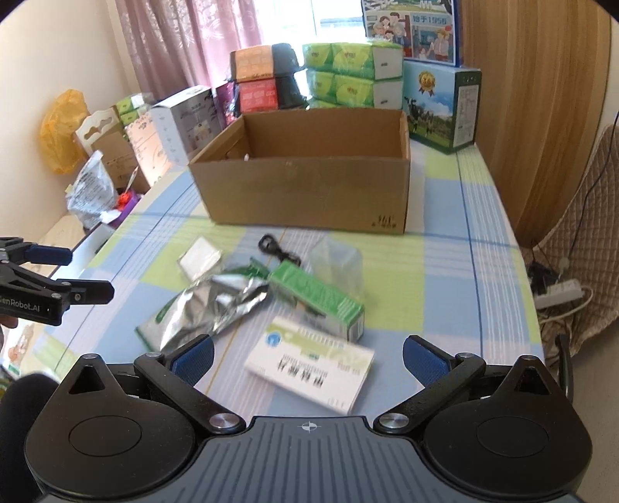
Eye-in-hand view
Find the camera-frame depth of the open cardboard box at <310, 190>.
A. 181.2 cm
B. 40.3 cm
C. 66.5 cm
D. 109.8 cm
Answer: B
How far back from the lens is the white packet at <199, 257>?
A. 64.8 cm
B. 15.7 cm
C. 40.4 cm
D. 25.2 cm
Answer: C
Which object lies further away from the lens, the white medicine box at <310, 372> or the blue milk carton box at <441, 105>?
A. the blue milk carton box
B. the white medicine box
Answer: A
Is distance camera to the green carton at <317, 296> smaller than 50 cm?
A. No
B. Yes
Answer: B
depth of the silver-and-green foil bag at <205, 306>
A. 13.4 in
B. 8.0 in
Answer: A
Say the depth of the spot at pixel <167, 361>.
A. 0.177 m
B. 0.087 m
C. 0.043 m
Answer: B
